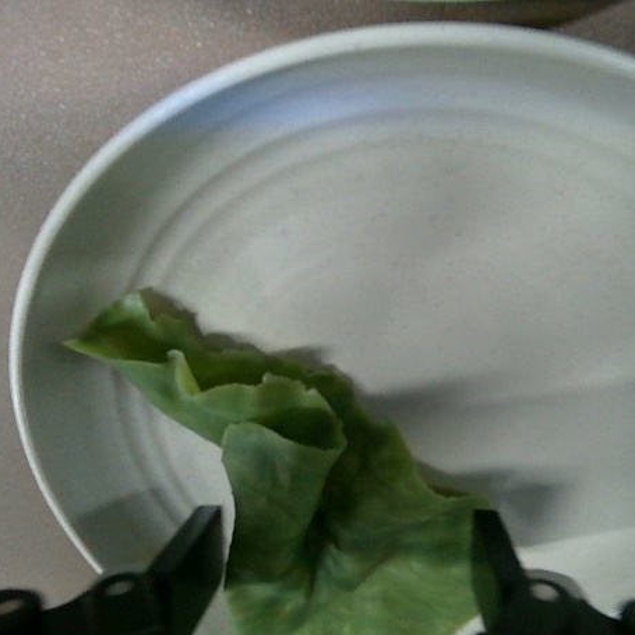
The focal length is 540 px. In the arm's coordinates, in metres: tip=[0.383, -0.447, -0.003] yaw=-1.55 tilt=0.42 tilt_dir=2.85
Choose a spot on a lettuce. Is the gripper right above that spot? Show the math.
Lettuce: at (350, 571)
Where the gripper would land: (347, 545)
Gap right in the picture ≈ 0.004 m
Gap up in the picture ≈ 0.006 m, after correcting for the viewing angle (in raw pixels, the point is below the landing spot)
Picture right, in the arm's axes = (cos(yaw), sin(yaw)) = (cos(-1.55), sin(-1.55)) = (0.021, -1.000)
Picture up, in the arm's axes = (-sin(yaw), cos(yaw)) = (1.000, 0.021)
Move = gap right × picture right + gap up × picture up = 0.004 × (0.021, -1.000) + 0.006 × (1.000, 0.021) = (0.006, -0.004) m
New position = tip + move = (0.383, -0.447) + (0.006, -0.004) = (0.389, -0.451) m
Length of the move = √(0.006² + (-0.004)²) = 0.007 m
Lined up (within 0.02 m)? 0.007 < 0.02, so yes
